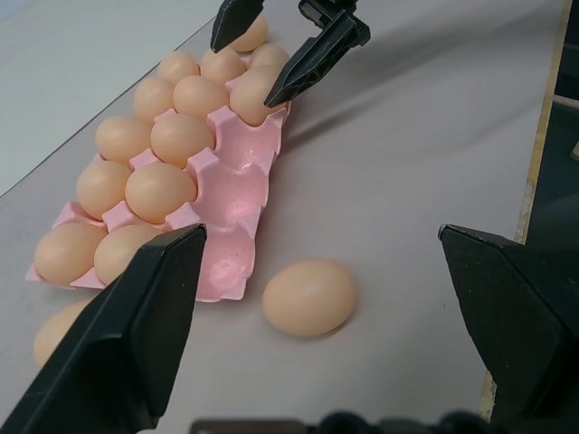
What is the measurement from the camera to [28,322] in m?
0.224

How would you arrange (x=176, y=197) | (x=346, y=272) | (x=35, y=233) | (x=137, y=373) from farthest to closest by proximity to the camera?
(x=35, y=233) → (x=176, y=197) → (x=346, y=272) → (x=137, y=373)

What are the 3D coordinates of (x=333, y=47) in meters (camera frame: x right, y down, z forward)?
(0.028, -0.111, 0.229)

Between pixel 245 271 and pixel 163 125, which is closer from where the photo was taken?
pixel 245 271

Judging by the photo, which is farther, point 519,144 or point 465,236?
point 519,144

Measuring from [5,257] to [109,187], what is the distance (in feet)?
0.357

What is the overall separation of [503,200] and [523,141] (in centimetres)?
5.8

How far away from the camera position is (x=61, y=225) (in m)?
0.213

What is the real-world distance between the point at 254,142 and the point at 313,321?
0.150 metres

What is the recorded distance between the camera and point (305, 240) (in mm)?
226

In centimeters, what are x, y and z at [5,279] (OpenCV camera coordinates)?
(-19.9, 4.3, 24.6)

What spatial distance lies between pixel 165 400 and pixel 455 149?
24.0 centimetres

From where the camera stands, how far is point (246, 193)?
0.800 feet

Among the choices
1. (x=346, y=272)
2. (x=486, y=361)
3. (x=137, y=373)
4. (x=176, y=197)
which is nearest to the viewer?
(x=137, y=373)

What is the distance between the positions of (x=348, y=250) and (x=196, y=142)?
12.8 cm

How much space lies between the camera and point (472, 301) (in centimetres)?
8.8

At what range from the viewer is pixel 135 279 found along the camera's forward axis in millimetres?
68

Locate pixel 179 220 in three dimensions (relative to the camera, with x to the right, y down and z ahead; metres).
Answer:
(-0.066, 0.001, 0.212)

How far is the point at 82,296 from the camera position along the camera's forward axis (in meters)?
0.231

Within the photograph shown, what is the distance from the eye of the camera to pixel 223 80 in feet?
0.981

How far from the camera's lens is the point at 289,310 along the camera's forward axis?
0.563 ft

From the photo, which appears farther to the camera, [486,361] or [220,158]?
[220,158]

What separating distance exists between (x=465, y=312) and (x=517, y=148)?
197 mm
